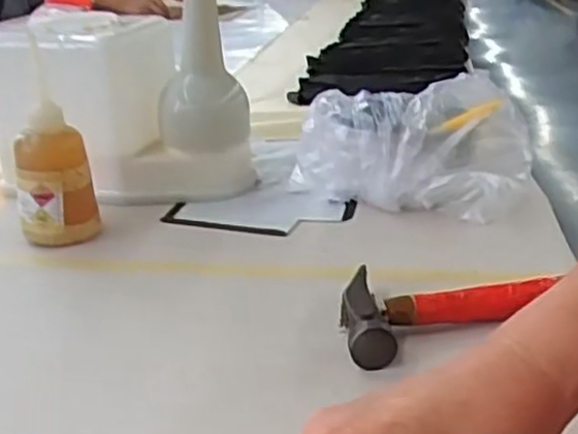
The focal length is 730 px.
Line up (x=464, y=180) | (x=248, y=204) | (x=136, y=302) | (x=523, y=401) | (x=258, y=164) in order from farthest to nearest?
(x=258, y=164), (x=248, y=204), (x=464, y=180), (x=136, y=302), (x=523, y=401)

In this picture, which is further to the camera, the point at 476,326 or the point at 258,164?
the point at 258,164

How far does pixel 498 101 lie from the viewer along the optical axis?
0.63 m

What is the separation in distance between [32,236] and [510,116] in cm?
42.0

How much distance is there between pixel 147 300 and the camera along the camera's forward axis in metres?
0.53

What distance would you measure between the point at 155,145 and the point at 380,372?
1.256ft

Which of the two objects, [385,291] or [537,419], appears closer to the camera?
[537,419]

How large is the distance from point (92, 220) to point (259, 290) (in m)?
0.18

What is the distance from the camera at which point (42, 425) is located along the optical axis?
0.41 meters

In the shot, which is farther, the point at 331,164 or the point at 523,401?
the point at 331,164

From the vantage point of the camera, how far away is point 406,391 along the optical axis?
0.881 feet

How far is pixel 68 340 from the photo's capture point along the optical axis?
1.597 feet

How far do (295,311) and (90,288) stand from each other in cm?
16.4

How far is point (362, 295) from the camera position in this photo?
484 millimetres

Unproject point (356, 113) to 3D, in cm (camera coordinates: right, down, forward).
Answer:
(6.0, -9.2, 65.1)

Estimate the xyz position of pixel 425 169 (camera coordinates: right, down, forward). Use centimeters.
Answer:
(11.9, -4.1, 63.4)

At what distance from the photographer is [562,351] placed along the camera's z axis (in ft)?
0.90

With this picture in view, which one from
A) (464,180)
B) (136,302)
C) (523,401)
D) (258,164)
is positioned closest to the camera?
(523,401)

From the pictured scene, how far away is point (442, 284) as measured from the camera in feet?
1.79

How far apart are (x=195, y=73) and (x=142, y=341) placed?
286 mm

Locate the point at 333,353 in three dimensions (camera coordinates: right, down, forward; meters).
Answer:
(0.028, 0.086, 0.458)

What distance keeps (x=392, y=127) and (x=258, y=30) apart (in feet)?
4.31

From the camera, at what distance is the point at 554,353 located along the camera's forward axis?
0.900 feet
